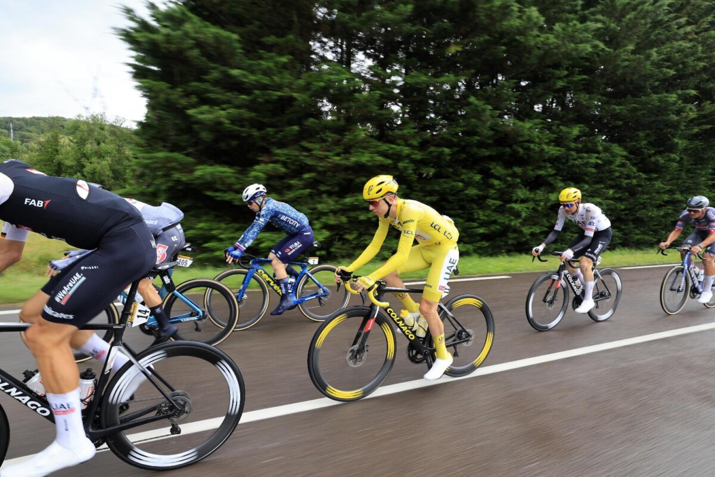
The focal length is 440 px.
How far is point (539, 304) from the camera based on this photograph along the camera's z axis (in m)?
6.03

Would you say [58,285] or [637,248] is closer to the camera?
[58,285]

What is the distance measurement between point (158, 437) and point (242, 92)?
9163mm

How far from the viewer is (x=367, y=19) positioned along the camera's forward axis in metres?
11.5

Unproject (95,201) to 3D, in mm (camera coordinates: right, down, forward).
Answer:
(-1461, -207, 2469)

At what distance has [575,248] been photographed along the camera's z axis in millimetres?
6398

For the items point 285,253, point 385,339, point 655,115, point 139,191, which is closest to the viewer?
point 385,339

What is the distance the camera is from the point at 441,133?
1292 cm

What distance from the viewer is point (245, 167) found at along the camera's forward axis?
438 inches

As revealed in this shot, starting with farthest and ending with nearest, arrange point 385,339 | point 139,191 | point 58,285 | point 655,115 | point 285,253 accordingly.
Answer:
point 655,115, point 139,191, point 285,253, point 385,339, point 58,285

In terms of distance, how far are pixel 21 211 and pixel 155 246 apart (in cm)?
68

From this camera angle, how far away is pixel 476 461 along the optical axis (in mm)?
2975

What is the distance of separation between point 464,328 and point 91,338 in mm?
3172

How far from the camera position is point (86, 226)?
95.1 inches

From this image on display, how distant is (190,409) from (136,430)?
0.55m

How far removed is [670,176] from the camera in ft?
58.0

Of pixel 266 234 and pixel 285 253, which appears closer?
pixel 285 253

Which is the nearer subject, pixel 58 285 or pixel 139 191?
pixel 58 285

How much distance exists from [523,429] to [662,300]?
5.21 meters

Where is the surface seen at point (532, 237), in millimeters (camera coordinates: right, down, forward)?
(5889, -50, 14938)

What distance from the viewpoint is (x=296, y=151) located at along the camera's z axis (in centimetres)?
1107

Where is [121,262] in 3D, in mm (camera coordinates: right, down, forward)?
(-1320, 135, 2484)

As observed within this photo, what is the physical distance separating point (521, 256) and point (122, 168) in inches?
526
